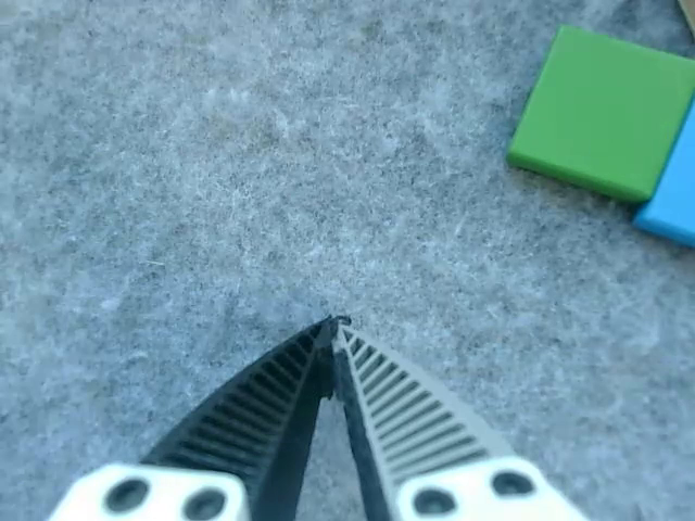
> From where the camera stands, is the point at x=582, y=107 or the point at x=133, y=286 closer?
The point at x=582, y=107, it seems.
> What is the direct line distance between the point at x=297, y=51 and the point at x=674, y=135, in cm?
It's about 10.0 centimetres.
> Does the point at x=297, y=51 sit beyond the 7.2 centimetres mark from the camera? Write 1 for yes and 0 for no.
1
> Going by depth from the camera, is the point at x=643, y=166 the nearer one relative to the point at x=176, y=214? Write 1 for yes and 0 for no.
1
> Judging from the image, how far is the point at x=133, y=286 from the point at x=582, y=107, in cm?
My estimate is 12.9 centimetres.
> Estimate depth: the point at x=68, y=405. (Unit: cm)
It's 14.2 centimetres away.
